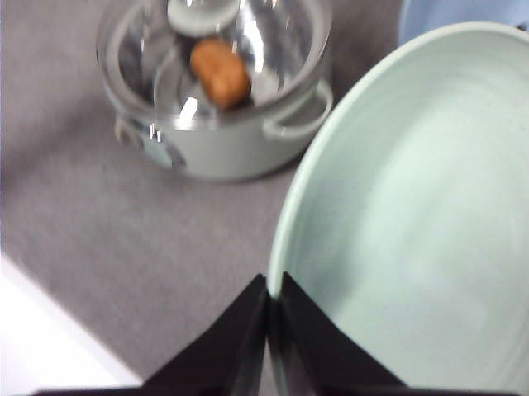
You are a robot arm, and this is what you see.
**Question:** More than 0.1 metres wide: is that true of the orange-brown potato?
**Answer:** nope

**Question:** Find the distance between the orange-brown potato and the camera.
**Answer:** around 0.408 metres

